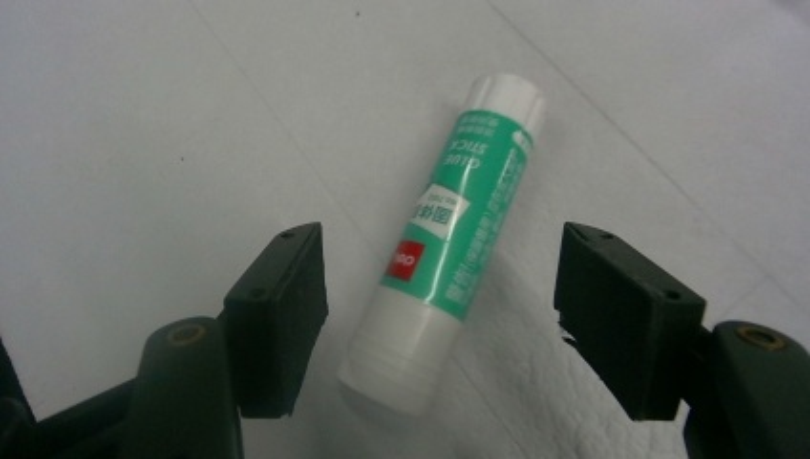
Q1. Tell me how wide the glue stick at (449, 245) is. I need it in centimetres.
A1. 2.3

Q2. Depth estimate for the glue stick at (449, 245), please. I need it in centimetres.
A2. 10.7

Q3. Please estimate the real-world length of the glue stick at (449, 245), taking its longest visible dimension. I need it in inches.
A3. 3.8

